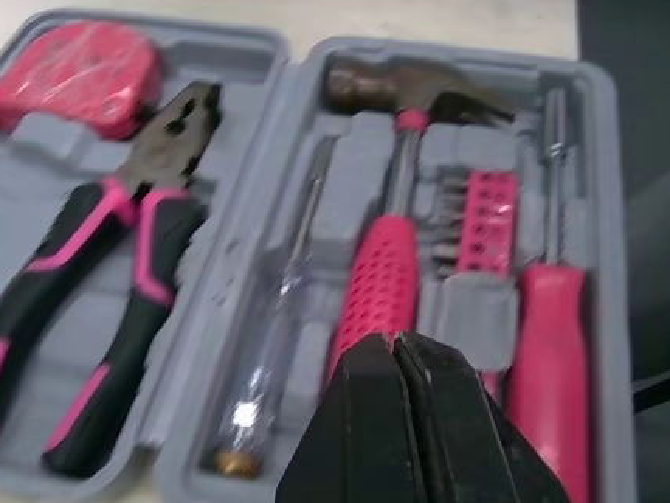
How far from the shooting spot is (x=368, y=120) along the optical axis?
0.753 feet

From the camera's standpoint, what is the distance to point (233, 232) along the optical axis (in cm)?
19.4

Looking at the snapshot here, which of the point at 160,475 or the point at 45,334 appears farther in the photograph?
the point at 45,334

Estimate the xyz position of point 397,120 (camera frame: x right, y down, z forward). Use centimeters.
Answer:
(2.3, -4.8, 23.0)

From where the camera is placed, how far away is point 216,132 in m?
0.226

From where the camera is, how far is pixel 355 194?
20.8cm

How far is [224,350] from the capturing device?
169mm

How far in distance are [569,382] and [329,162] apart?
10.9 cm

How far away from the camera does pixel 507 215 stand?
0.204 m

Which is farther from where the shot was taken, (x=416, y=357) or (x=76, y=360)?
(x=76, y=360)

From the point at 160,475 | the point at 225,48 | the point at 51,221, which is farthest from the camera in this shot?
the point at 225,48

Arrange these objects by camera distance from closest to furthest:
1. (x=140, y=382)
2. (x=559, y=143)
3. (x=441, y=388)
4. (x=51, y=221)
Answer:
(x=441, y=388), (x=140, y=382), (x=51, y=221), (x=559, y=143)

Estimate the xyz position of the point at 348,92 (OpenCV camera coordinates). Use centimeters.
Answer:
(0.5, -6.1, 24.1)

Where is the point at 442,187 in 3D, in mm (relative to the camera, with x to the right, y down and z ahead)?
(38, -23, 218)

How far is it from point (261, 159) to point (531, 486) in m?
0.169

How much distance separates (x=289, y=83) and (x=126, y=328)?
11.5 centimetres

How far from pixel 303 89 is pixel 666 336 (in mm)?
290

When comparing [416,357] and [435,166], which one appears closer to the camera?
[416,357]

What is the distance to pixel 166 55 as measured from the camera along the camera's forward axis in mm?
263

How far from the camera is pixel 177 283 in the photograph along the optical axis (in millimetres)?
187

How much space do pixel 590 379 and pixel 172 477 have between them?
0.119 meters

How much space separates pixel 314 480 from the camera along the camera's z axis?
6.3 centimetres

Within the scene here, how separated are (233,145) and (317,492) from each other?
175 mm
